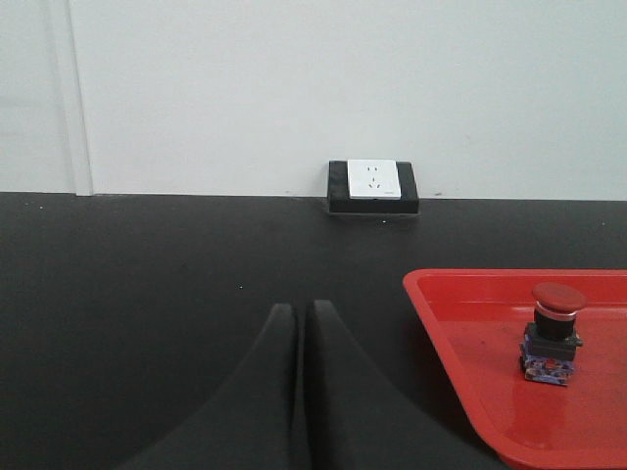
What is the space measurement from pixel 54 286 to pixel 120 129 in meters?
0.37

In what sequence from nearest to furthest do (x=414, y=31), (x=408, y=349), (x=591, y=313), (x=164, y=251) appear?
(x=408, y=349) → (x=591, y=313) → (x=164, y=251) → (x=414, y=31)

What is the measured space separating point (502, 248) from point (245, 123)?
45.7 centimetres

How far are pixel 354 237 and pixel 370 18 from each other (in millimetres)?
361

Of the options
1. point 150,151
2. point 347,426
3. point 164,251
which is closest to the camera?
point 347,426

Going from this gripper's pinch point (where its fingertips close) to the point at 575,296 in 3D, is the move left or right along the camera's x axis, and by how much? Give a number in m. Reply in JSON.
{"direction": "right", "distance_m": 0.211}

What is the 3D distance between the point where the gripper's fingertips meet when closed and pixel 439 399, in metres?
0.30

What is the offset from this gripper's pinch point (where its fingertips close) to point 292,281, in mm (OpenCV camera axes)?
(-14, 49, 447)

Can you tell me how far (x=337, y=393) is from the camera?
79mm

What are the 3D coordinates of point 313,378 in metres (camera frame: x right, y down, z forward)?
(0.002, 0.034, 0.101)

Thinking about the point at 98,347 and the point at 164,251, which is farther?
the point at 164,251

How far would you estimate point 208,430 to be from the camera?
2.66 inches

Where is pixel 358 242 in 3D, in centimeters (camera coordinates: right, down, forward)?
(7.6, 4.0, 68.4)

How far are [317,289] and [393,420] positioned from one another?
1.577 ft

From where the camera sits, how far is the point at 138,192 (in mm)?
876

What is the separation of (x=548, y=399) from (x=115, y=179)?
74.6 centimetres

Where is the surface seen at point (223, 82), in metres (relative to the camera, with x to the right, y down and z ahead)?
(-0.135, -0.221, 0.813)

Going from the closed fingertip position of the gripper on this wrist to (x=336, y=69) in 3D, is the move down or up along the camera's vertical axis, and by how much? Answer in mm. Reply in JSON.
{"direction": "up", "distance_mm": 272}

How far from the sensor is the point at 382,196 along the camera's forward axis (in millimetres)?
793

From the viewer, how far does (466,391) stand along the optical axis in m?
0.34

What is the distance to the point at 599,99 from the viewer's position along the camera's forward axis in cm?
83.5

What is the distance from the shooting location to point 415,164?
2.849 ft

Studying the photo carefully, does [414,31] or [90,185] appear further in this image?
[90,185]

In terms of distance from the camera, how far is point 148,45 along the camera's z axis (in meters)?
0.79

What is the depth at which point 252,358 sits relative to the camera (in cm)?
9.0

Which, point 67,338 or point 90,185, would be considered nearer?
point 67,338

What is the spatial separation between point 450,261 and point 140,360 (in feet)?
1.29
